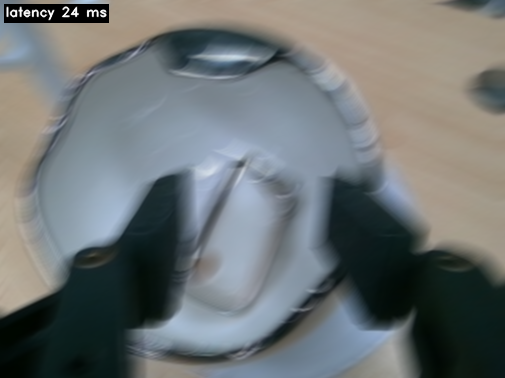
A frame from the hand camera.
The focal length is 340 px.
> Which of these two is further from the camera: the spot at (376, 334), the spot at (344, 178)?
The spot at (376, 334), I'd say.
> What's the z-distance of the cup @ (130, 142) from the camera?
Depth: 16.9cm.
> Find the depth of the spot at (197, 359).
It's about 10.9cm away.
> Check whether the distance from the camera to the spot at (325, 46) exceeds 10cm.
Yes.
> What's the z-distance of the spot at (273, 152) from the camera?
That's 16.5cm.
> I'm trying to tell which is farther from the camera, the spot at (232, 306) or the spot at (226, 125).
My answer is the spot at (226, 125).
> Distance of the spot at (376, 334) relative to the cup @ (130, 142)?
The distance is about 15.1cm.
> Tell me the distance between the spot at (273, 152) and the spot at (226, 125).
That's roughly 2.7cm.
